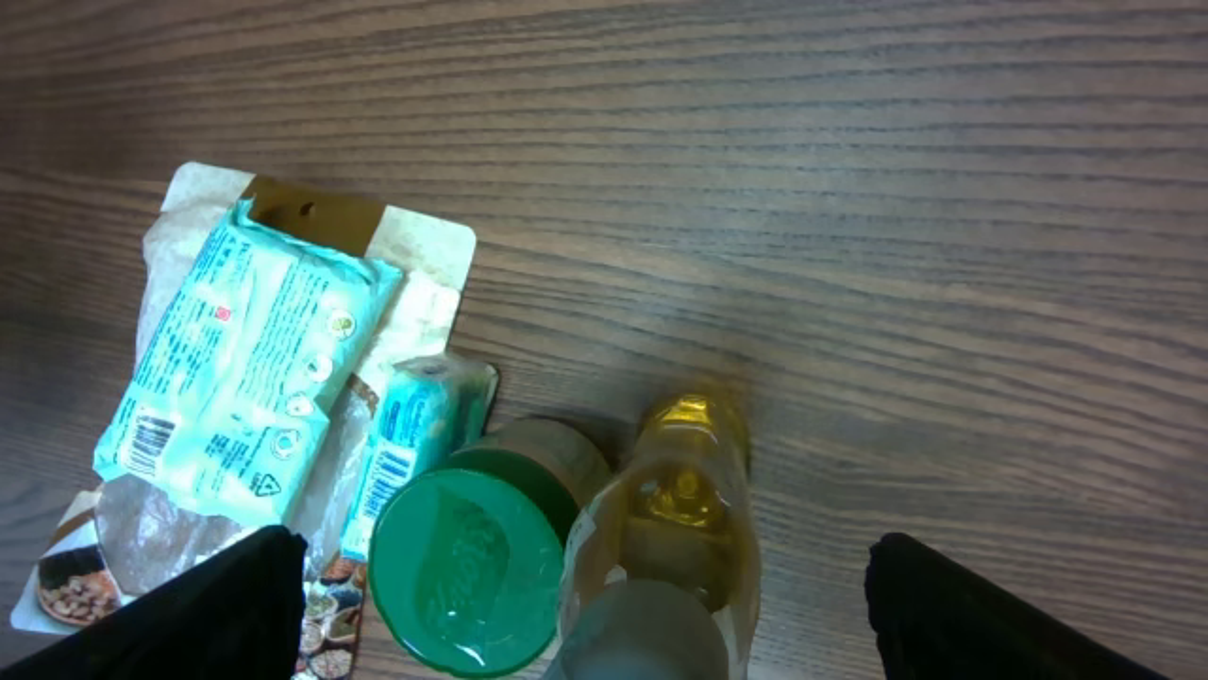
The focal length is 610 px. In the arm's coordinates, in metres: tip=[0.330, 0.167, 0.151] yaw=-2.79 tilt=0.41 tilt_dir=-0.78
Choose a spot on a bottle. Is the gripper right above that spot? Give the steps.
Bottle: at (661, 575)
Where the gripper would land: (627, 495)
Offset right in the image ≈ 0.008 m
Offset up in the image ≈ -0.009 m
Image right, in the arm's axes = (cos(yaw), sin(yaw)) = (cos(-2.79), sin(-2.79)) = (-0.939, -0.344)
Image up, in the arm's axes = (-sin(yaw), cos(yaw)) = (0.344, -0.939)
Move = offset right * image right + offset up * image up = 0.008 * (-0.939, -0.344) + (-0.009) * (0.344, -0.939) = (-0.011, 0.006) m
Target = tip + move = (0.330, 0.167) + (-0.011, 0.006) = (0.319, 0.173) m
Length of the move = sqrt((-0.011)^2 + 0.006^2) = 0.013 m
Lined up (within 0.02 m)? 0.013 < 0.02, so yes
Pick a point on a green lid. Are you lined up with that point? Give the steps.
Green lid: at (463, 548)
Where the gripper would land: (627, 495)
Offset right in the image ≈ -0.056 m
Offset up in the image ≈ -0.034 m
Image right, in the arm's axes = (cos(yaw), sin(yaw)) = (cos(-2.79), sin(-2.79)) = (-0.939, -0.344)
Image up, in the arm's axes = (-sin(yaw), cos(yaw)) = (0.344, -0.939)
Move = offset right * image right + offset up * image up = -0.056 * (-0.939, -0.344) + (-0.034) * (0.344, -0.939) = (0.041, 0.051) m
Target = tip + move = (0.330, 0.167) + (0.041, 0.051) = (0.371, 0.218) m
Length of the move = sqrt(0.041^2 + 0.051^2) = 0.065 m
Lined up (within 0.02 m)? 0.065 >= 0.02, so no
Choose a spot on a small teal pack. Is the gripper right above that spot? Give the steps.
Small teal pack: at (429, 422)
Where the gripper would land: (627, 495)
Offset right in the image ≈ -0.083 m
Offset up in the image ≈ -0.003 m
Image right, in the arm's axes = (cos(yaw), sin(yaw)) = (cos(-2.79), sin(-2.79)) = (-0.939, -0.344)
Image up, in the arm's axes = (-sin(yaw), cos(yaw)) = (0.344, -0.939)
Move = offset right * image right + offset up * image up = -0.083 * (-0.939, -0.344) + (-0.003) * (0.344, -0.939) = (0.077, 0.031) m
Target = tip + move = (0.330, 0.167) + (0.077, 0.031) = (0.407, 0.198) m
Length of the move = sqrt(0.077^2 + 0.031^2) = 0.083 m
Lined up (within 0.02 m)? 0.083 >= 0.02, so no
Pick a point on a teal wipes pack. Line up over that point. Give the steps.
Teal wipes pack: at (216, 431)
Where the gripper would land: (627, 495)
Offset right in the image ≈ -0.178 m
Offset up in the image ≈ -0.012 m (measured parallel to the ground, though from here the point appears above the landing spot)
Image right, in the arm's axes = (cos(yaw), sin(yaw)) = (cos(-2.79), sin(-2.79)) = (-0.939, -0.344)
Image up, in the arm's axes = (-sin(yaw), cos(yaw)) = (0.344, -0.939)
Move = offset right * image right + offset up * image up = -0.178 * (-0.939, -0.344) + (-0.012) * (0.344, -0.939) = (0.163, 0.072) m
Target = tip + move = (0.330, 0.167) + (0.163, 0.072) = (0.493, 0.239) m
Length of the move = sqrt(0.163^2 + 0.072^2) = 0.178 m
Lined up to begin with (within 0.02 m)? 0.178 >= 0.02, so no
